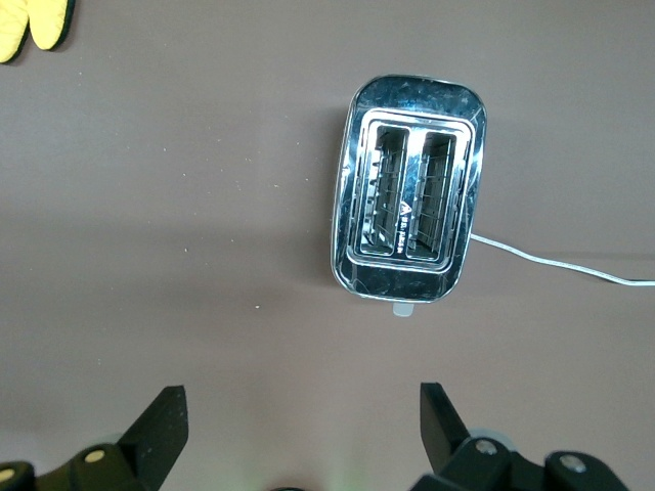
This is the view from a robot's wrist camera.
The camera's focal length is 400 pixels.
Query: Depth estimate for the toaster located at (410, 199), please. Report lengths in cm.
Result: 43.0
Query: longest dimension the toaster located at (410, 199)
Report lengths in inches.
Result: 9.6
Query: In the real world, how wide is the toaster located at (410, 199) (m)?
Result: 0.155
